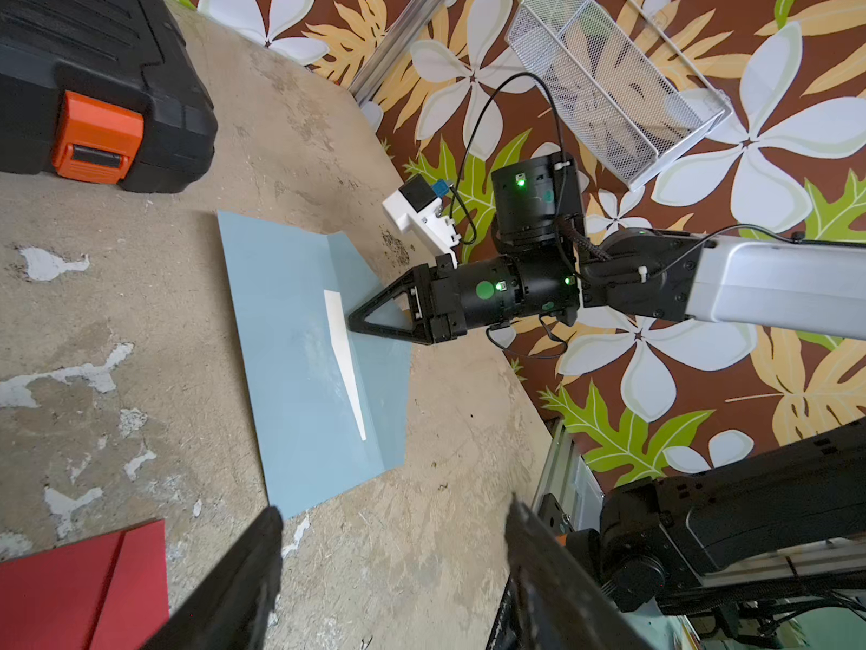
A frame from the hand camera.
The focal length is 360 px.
(1) which way in the cam pic up or down so the jaws face the envelope at (84, 594)
Solution: down
(2) How far must the arm move sideways so the gripper is aligned with the envelope at (84, 594) (centimetres)?
Solution: left by 13.8 cm
(3) remaining fingertip advance to the envelope at (84, 594) (centimetres)?
Solution: ~2.9 cm
